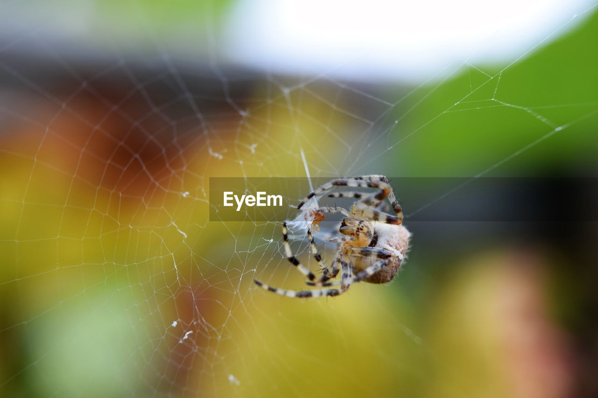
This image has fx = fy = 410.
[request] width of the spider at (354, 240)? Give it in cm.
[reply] 2.2
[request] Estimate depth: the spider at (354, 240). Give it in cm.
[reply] 6.5
